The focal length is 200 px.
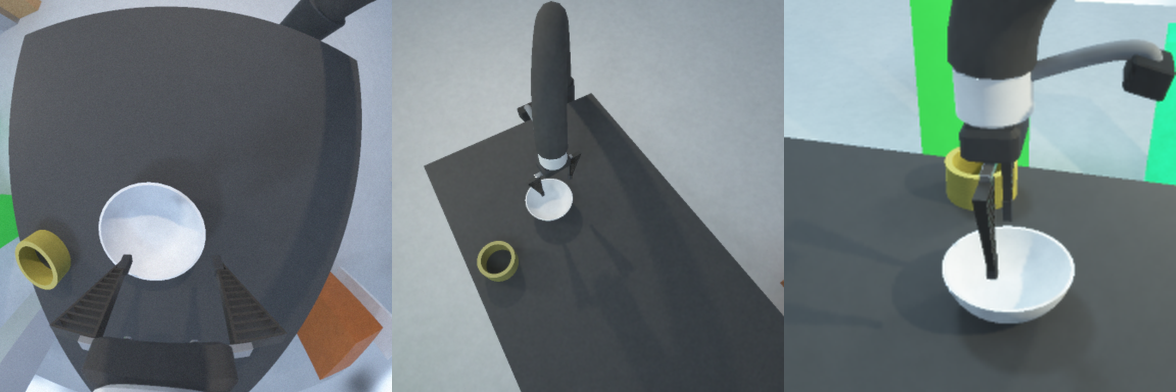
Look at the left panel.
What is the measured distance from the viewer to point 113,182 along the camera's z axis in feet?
0.83

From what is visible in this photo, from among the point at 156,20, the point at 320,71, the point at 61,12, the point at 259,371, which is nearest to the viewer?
the point at 156,20

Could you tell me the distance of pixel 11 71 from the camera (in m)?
0.84

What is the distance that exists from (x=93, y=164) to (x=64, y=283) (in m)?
0.24

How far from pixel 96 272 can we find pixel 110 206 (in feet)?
0.49

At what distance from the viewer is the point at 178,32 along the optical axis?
20.8 cm

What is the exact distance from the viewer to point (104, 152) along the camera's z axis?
0.791ft

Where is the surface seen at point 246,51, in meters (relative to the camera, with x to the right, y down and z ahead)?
(0.077, -0.202, 0.221)

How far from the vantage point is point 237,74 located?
0.751 feet

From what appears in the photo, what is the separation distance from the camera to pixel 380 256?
152.8 centimetres

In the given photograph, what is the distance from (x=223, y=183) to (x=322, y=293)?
53.02 inches

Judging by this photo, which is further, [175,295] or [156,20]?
[175,295]

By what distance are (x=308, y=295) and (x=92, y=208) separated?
0.44 m

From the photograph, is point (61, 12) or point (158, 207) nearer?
point (158, 207)

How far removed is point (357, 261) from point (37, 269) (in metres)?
2.37

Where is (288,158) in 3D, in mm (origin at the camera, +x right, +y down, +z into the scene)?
(135, -54, 262)

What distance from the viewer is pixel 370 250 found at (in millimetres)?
1476

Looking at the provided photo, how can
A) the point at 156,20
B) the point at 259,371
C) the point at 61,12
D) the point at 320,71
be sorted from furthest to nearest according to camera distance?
1. the point at 61,12
2. the point at 259,371
3. the point at 320,71
4. the point at 156,20

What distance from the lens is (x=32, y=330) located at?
0.88 meters

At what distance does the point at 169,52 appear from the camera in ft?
0.71

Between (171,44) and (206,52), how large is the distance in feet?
0.16

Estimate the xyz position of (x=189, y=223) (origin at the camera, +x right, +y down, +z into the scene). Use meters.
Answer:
(-0.009, 0.036, 0.257)
